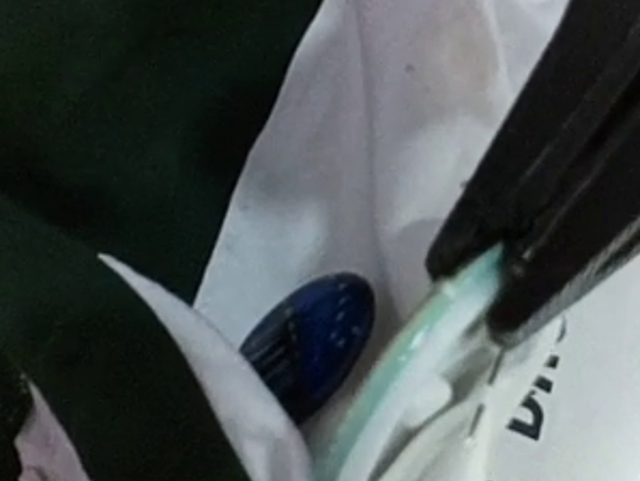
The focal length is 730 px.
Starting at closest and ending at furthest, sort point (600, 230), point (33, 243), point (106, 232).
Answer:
point (600, 230), point (33, 243), point (106, 232)

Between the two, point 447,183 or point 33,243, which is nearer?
point 33,243

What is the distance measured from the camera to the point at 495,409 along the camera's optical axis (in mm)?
89

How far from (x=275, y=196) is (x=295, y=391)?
5.3 cm

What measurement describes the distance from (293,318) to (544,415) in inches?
4.44

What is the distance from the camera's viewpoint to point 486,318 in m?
0.082

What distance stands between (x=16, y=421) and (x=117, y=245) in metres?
0.048

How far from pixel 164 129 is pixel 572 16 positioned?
122 mm

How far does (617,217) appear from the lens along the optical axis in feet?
0.245

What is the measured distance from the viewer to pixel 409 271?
174mm

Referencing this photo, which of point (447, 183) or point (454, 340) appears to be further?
point (447, 183)

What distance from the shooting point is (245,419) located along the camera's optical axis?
0.114 meters

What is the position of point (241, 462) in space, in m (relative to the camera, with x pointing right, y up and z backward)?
(-0.013, -0.035, -0.112)

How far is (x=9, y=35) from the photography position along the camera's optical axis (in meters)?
0.167

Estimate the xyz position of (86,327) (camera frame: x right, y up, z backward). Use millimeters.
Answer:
(-40, -14, -121)

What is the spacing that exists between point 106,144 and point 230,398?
0.085 meters

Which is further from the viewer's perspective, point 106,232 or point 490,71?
point 490,71

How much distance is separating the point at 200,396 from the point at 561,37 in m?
0.077

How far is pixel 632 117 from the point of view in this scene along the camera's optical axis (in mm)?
74

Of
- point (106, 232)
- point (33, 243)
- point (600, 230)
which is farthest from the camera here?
point (106, 232)

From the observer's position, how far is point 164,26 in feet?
0.599

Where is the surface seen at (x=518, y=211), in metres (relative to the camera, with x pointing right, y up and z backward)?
(0.022, 0.003, -0.080)

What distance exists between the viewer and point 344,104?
199 mm
